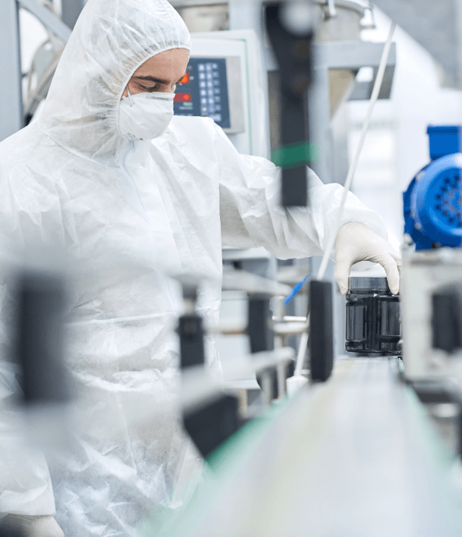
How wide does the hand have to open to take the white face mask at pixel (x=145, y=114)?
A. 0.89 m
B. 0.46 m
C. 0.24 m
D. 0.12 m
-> D
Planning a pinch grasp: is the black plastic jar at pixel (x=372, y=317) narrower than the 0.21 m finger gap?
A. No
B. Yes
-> B
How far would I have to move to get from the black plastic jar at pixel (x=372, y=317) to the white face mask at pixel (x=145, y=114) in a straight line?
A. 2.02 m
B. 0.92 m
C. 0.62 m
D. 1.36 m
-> C
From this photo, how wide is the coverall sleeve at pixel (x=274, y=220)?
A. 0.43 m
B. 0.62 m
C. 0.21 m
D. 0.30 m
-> C
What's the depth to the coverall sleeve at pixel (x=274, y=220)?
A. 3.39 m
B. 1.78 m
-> B
